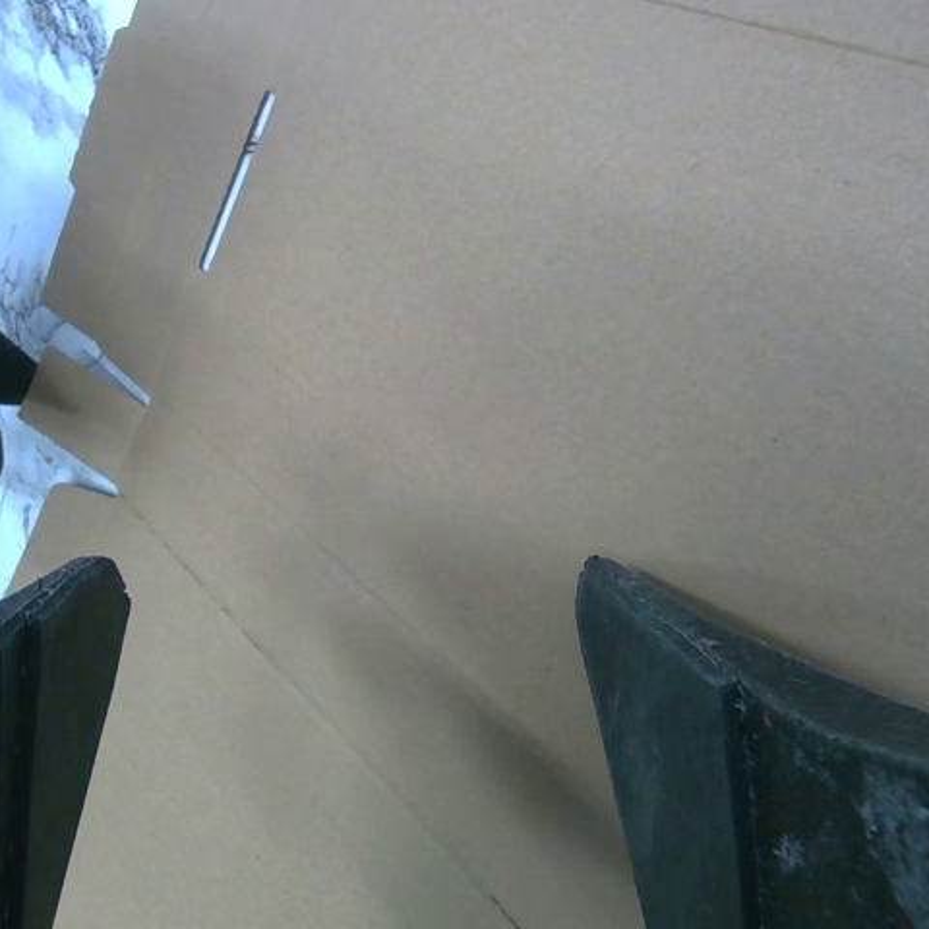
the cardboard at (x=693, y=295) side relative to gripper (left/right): Right.
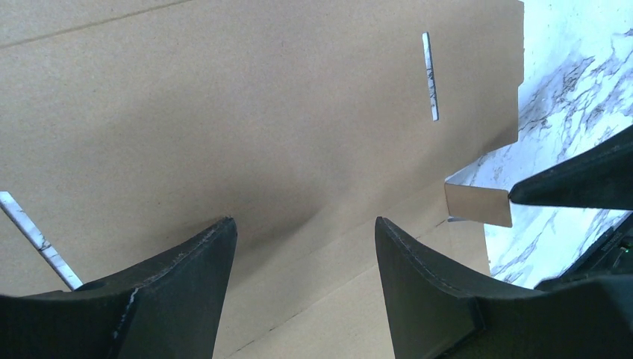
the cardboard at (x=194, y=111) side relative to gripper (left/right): Left.
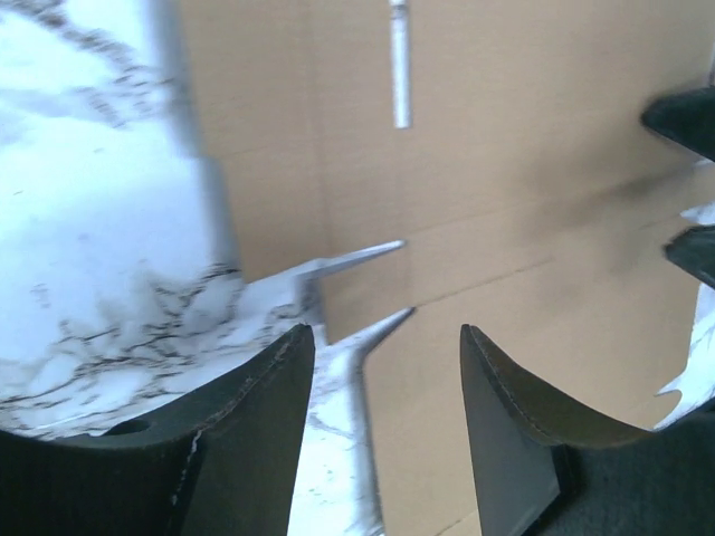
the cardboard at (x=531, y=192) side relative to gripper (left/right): Right.
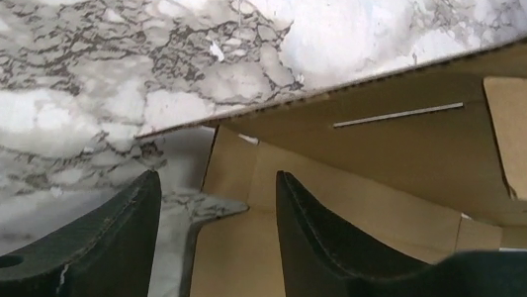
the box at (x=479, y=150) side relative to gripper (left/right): Right.
